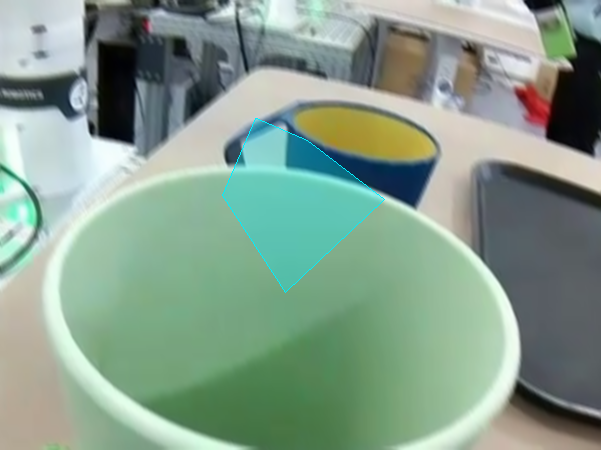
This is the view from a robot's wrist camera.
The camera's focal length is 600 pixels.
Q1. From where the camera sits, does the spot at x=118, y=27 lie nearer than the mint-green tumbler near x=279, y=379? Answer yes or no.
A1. no

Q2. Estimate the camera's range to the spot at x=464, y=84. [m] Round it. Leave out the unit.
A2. 3.2

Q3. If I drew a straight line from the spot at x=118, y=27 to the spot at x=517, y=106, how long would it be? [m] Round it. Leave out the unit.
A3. 2.8

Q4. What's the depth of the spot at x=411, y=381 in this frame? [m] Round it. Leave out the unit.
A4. 0.1

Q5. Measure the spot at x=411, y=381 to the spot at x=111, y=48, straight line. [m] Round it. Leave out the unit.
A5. 2.3

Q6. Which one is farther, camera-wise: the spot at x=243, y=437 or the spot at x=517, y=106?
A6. spot at x=517, y=106

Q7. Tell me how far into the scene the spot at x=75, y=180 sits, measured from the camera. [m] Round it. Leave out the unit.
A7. 0.7

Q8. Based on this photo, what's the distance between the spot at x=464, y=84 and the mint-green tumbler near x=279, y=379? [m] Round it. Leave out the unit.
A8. 3.3

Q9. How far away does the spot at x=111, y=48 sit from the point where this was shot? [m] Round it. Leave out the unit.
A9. 2.2

